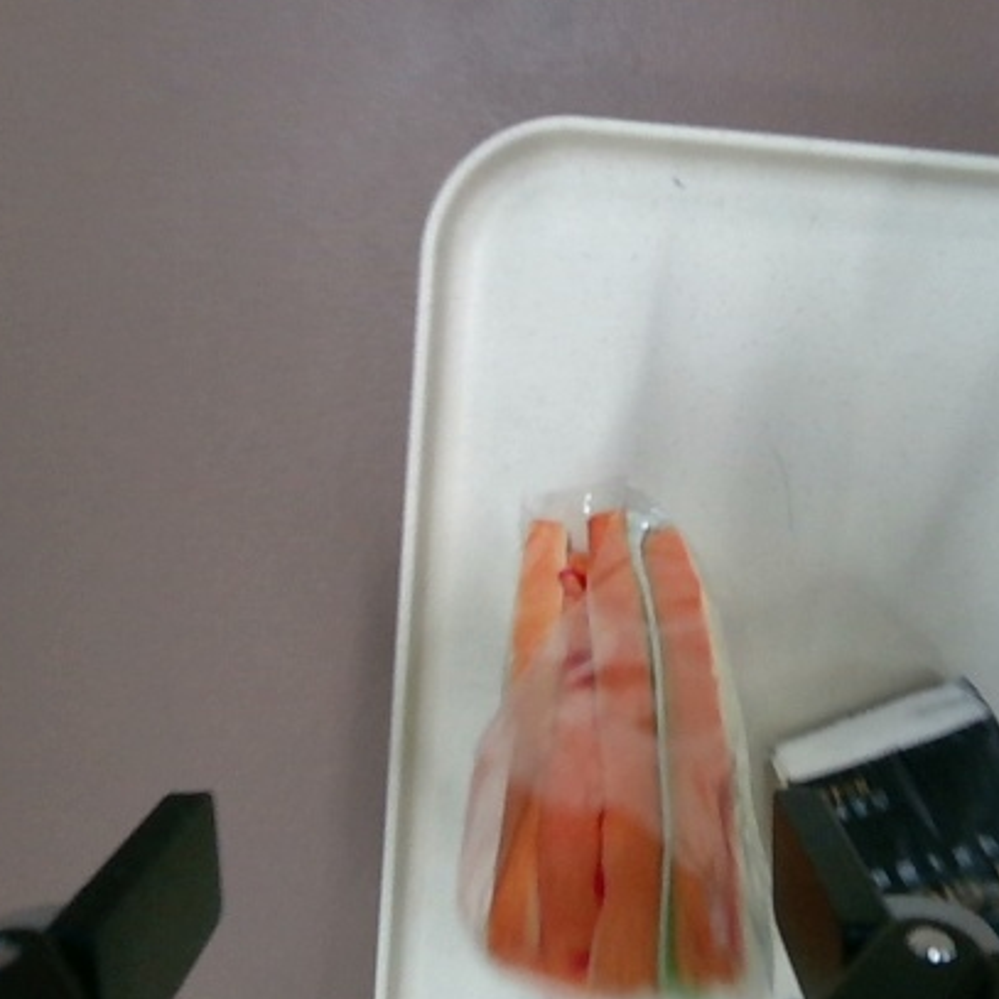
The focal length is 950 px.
**Please estimate the fingertips' distance from the tray seen at 980,418. In centimeters, please. Answer in a sentence.**
Measured from the fingertips, the tray seen at 980,418 is 15.1 cm away.

